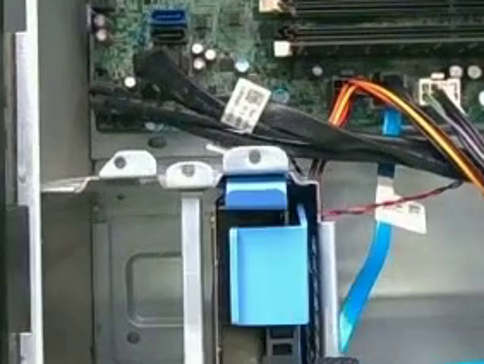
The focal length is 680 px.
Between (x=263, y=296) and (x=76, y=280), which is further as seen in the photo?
(x=76, y=280)

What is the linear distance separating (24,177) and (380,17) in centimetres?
19.9

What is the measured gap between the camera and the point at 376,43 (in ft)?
0.951

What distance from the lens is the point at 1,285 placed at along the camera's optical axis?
0.171 m

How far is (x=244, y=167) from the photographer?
182mm

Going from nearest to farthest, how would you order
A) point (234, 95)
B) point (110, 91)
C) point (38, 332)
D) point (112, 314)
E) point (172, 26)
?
1. point (38, 332)
2. point (234, 95)
3. point (110, 91)
4. point (172, 26)
5. point (112, 314)

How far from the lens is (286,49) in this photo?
0.300m

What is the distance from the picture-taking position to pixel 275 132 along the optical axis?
0.852ft

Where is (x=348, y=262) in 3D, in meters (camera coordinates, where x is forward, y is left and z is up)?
(0.340, -0.053, -0.039)

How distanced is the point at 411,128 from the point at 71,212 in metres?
0.151

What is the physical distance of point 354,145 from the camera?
0.264 metres

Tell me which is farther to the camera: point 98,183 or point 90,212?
point 90,212

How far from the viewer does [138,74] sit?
311 mm

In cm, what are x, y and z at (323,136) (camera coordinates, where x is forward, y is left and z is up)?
(25.7, -3.1, 1.7)

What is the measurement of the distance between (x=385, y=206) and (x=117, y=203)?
135 millimetres

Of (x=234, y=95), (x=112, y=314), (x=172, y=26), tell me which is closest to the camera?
(x=234, y=95)

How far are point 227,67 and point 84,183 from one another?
0.489 feet

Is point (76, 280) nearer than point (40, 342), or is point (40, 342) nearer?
point (40, 342)

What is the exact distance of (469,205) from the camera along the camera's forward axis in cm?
34.2

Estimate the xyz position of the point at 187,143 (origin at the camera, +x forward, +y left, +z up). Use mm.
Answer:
(333, 26, 19)

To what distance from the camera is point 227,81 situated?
0.322 m

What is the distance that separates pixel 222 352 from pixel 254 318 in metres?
0.015

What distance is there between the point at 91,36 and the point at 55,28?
0.199ft
